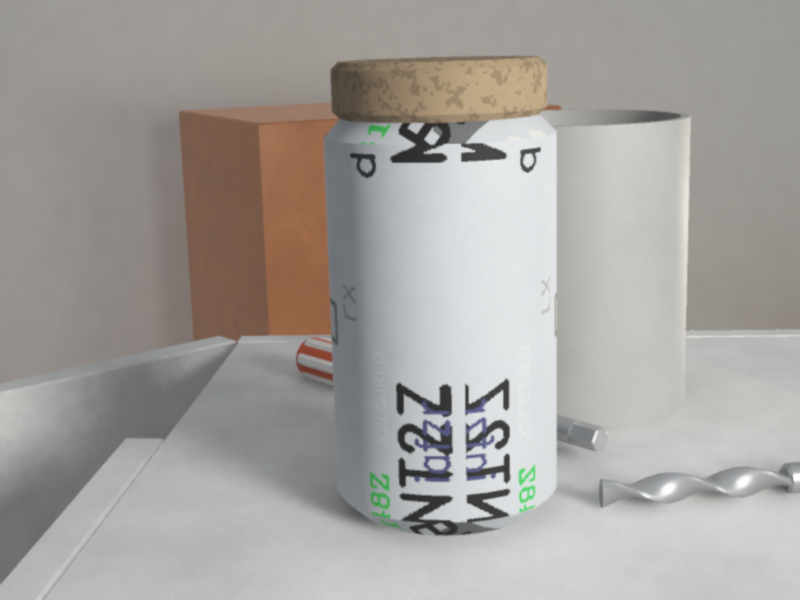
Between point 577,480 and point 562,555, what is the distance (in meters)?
0.055

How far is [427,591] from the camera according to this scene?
0.981 ft

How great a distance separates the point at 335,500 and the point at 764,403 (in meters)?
0.171

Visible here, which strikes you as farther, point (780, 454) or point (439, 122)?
point (780, 454)

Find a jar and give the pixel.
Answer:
(443, 290)

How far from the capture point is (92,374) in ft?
1.656

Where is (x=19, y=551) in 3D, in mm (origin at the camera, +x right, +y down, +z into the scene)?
(-153, 101, 494)

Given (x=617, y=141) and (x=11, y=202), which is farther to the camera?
(x=11, y=202)

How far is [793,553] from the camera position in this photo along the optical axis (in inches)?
12.38

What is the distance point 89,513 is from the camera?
0.354 meters

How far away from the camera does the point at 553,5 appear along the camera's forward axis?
3194 millimetres

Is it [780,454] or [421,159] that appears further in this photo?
[780,454]

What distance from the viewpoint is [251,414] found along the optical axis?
0.443 meters

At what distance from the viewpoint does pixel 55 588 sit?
1.005 ft

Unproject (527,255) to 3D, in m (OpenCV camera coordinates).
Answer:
(0.033, -0.012, 0.317)

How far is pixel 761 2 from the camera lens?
3.329 meters

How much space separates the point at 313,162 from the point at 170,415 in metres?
1.641

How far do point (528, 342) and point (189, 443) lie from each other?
0.470ft
